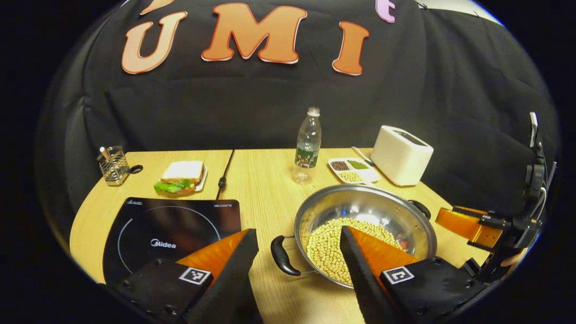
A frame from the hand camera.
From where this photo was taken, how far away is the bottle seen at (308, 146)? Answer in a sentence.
Measured from the camera, the bottle seen at (308, 146) is 44.9 cm away.
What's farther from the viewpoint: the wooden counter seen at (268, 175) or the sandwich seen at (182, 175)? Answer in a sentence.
In this photo, of the wooden counter seen at (268, 175) and the sandwich seen at (182, 175), the more distant one is the wooden counter.
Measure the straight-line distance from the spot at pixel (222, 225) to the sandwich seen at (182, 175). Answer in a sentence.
A string stretched from the spot at pixel (222, 225) to the sandwich seen at (182, 175) would measure 22.5 cm.
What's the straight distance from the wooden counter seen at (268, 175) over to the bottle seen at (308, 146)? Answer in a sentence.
distance from the wooden counter seen at (268, 175) to the bottle seen at (308, 146) is roughly 15.2 cm
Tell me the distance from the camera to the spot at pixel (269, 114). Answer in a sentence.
Along the camera's viewing axis, the spot at pixel (269, 114) is 58.3 cm out.
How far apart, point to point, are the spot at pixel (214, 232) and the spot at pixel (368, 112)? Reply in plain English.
Straight-line distance, the spot at pixel (214, 232) to the spot at pixel (368, 112): 64.2 cm.
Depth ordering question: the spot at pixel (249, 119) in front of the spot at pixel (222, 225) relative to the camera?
no
